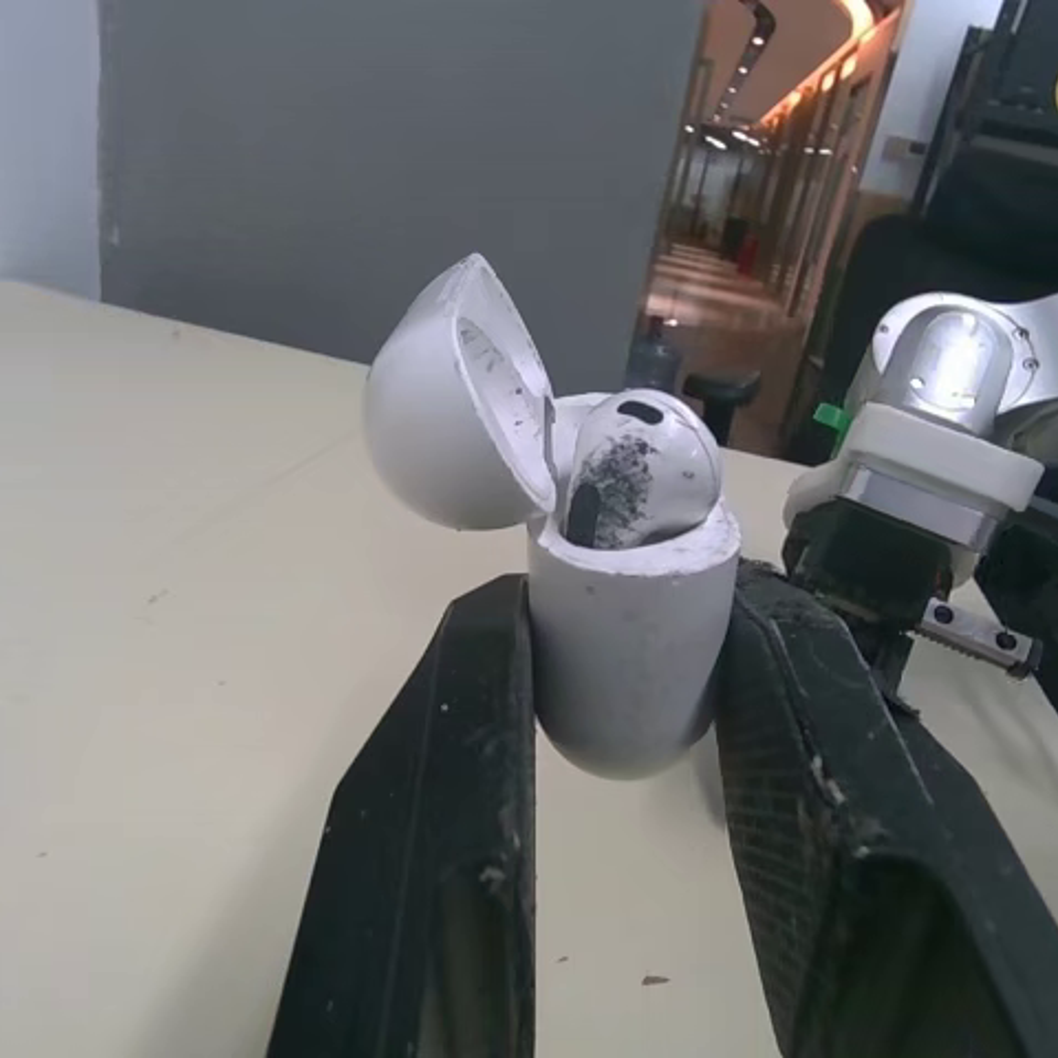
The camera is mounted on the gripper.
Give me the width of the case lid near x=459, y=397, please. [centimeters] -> Best guess: 1.8cm.
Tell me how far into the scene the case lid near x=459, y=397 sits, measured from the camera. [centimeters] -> It's roughly 7.0cm from the lens.
